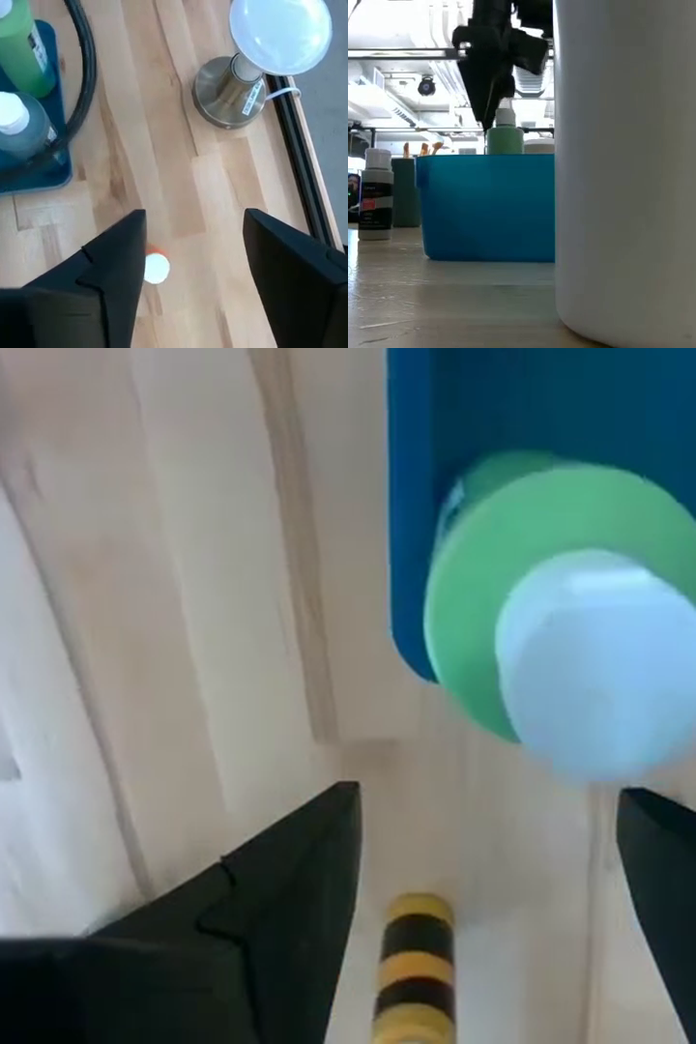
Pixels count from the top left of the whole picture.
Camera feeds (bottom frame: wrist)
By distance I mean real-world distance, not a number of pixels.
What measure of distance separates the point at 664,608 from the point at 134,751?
253 millimetres

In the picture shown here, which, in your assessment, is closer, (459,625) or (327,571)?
(459,625)

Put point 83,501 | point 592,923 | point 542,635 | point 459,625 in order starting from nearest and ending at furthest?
point 542,635 < point 459,625 < point 83,501 < point 592,923

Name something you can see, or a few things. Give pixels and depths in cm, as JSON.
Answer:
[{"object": "green bottle", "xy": [575, 610], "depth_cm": 7.3}]

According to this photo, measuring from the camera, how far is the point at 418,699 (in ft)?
0.85

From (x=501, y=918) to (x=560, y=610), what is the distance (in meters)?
0.26

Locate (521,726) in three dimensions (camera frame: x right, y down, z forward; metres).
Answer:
(0.022, 0.004, 0.079)

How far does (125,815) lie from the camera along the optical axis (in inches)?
11.81

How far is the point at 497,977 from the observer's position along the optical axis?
0.31m

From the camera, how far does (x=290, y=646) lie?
257mm

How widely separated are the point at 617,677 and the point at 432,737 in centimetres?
19.1

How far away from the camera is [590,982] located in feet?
1.00

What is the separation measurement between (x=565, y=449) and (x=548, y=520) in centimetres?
14.6

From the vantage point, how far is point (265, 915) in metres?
0.07

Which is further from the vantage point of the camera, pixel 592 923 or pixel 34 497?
pixel 592 923

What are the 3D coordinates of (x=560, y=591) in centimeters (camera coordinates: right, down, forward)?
(2.6, -1.3, 7.3)

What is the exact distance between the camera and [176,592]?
25.6 cm

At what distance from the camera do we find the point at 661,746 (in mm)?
76
